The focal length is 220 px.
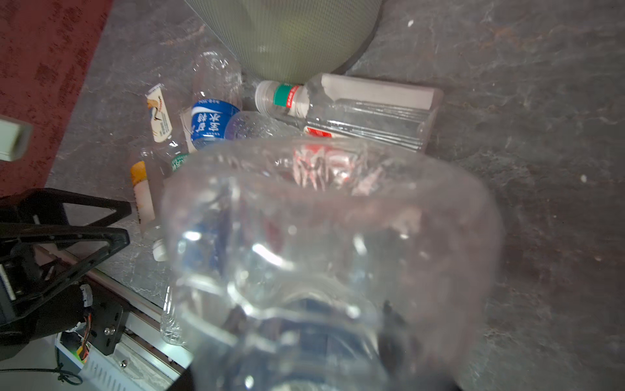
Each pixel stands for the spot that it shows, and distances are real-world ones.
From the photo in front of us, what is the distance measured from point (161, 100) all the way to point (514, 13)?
437mm

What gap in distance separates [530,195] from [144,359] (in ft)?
1.66

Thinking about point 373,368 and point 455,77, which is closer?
point 373,368

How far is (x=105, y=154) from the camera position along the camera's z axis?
1.379ft

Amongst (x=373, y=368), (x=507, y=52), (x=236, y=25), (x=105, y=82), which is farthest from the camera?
(x=105, y=82)

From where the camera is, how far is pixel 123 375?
1.029 feet

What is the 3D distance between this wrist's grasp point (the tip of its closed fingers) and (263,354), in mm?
47

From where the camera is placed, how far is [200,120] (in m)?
0.27

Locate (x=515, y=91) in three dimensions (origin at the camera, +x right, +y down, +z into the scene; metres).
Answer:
(0.213, -0.095, 0.226)

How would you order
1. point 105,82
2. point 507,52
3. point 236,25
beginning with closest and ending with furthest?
point 236,25
point 507,52
point 105,82

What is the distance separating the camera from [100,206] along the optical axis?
26.5 cm

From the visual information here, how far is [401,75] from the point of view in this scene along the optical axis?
0.27 m

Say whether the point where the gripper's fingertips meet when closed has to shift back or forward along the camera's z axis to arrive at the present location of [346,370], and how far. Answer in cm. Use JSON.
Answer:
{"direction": "back", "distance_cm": 3.4}

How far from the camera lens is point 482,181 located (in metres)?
0.22

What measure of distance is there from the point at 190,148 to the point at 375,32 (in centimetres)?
28.7

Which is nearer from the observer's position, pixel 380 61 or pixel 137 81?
pixel 380 61

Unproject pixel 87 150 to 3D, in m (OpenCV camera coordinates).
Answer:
(-0.447, -0.074, 0.442)

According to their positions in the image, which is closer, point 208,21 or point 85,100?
point 208,21

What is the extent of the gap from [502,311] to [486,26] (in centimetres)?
27.9

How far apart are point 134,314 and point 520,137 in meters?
0.53

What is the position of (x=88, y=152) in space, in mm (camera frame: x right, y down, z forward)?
(-442, -70, 440)

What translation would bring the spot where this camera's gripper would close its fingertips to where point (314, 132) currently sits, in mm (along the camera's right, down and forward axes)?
(8, -108, 143)

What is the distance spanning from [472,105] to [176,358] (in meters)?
0.47

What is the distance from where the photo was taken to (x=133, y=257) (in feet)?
1.16

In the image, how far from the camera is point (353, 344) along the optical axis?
0.18 meters

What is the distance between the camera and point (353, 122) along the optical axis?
0.22 m

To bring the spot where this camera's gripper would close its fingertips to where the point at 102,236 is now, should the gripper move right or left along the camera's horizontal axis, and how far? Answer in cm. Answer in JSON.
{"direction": "left", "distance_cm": 18.2}
